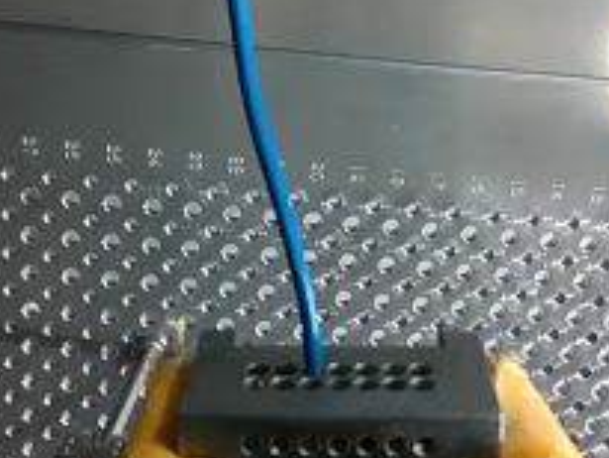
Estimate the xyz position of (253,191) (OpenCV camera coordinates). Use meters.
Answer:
(-0.025, -0.018, 0.447)

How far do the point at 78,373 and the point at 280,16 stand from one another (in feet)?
0.69

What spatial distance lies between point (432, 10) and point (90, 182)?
0.18 meters

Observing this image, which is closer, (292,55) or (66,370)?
(292,55)

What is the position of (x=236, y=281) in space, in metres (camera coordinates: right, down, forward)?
(-0.035, 0.027, 0.457)

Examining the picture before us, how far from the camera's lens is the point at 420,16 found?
421 millimetres

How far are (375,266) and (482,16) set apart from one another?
0.13 meters

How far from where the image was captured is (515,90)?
0.43 meters

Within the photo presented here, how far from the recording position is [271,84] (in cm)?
43.0

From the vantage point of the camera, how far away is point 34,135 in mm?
439

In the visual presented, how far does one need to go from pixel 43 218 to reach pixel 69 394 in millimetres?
96

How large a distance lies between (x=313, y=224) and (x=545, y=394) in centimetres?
15.5

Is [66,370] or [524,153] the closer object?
[524,153]

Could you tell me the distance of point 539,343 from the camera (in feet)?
1.52

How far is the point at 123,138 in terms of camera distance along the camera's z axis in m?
0.44

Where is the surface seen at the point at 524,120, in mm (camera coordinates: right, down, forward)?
(106, -52, 433)

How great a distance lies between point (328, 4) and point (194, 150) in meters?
0.09

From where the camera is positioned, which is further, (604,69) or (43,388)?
(43,388)

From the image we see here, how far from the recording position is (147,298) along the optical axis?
18.10 inches

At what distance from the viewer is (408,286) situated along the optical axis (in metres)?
0.46

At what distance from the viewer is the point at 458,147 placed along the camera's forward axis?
43.6 cm
